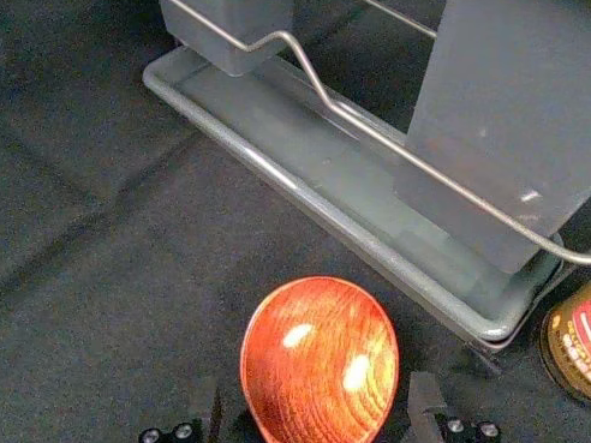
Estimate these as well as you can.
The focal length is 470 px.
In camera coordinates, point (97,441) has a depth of 18.6 centimeters.
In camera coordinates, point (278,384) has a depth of 18.7 centimeters.
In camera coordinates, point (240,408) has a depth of 19.4 centimeters.
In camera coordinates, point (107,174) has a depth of 25.1 centimeters.
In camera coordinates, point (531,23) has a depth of 11.2 centimeters.
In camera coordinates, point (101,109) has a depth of 27.4 centimeters.
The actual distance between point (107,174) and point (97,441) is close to 13.2 centimeters.
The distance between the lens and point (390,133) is 25.1 centimeters.
